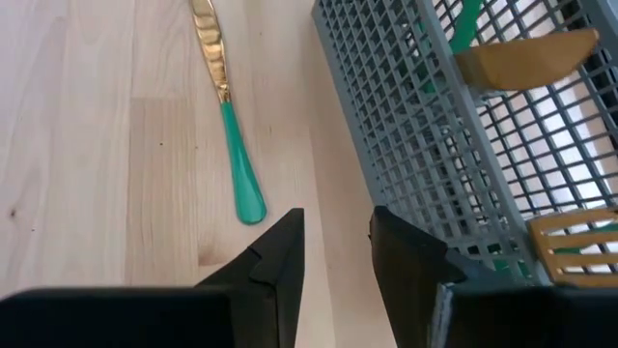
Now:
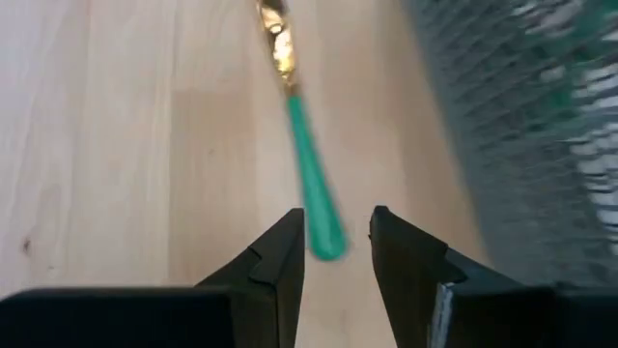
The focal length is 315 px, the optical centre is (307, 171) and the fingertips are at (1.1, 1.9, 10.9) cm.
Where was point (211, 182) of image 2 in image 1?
[161, 167]
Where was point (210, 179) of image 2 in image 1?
[159, 165]
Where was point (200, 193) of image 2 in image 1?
[151, 175]
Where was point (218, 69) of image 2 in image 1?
[168, 81]
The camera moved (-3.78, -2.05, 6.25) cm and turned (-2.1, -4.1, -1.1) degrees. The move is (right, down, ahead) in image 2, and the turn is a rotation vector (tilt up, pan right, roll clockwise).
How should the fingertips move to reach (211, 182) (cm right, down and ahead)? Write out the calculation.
Match in image 1: (161, 167)
Lens distortion: small
With the camera's turn undone = (161, 167) rotated by (2.1, 4.1, 1.1) degrees = (188, 153)
Disparity in y = 153 - 182 = -29 px
Pixels from centre = 153 - 171 = -18 px
Depth = (focal length * move down - pixels from centre * move ahead) / disparity = (315 * (-2.05) - (-18) * 6.25) / (-29) = (-645.75 - (-112.5)) / (-29) = -533.25 / (-29) = 18.4 cm
Right of the camera = (x - centre x) * depth / focal length = (211 - 307) * 18.4 / 315 = -5.6 cm
Down from the camera = (y - centre y) * depth / focal length = (182 - 171) * 18.4 / 315 = 0.6 cm
From the fingertips = (right, down, depth) - fingertips = (-5.6, 0.6, 18.4) - (1.1, 1.9, 10.9) = (-6.7, -1.3, 7.5) cm
If I closed now, would that point be between the fingertips? no
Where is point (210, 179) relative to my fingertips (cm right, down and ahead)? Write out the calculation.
Match in image 1: (159, 165)
Lens distortion: small
With the camera's turn undone = (159, 165) rotated by (2.1, 4.1, 1.1) degrees = (186, 151)
Disparity in y = 151 - 179 = -28 px
Pixels from centre = 151 - 171 = -20 px
Depth = (focal length * move down - pixels from centre * move ahead) / disparity = (315 * (-2.05) - (-20) * 6.25) / (-28) = (-645.75 - (-125)) / (-28) = -520.75 / (-28) = 18.6 cm
Right of the camera = (x - centre x) * depth / focal length = (210 - 307) * 18.6 / 315 = -5.7 cm
Down from the camera = (y - centre y) * depth / focal length = (179 - 171) * 18.6 / 315 = 0.5 cm
From the fingertips = (right, down, depth) - fingertips = (-5.7, 0.5, 18.6) - (1.1, 1.9, 10.9) = (-6.8, -1.4, 7.7) cm
If I closed now, would that point be between the fingertips? no
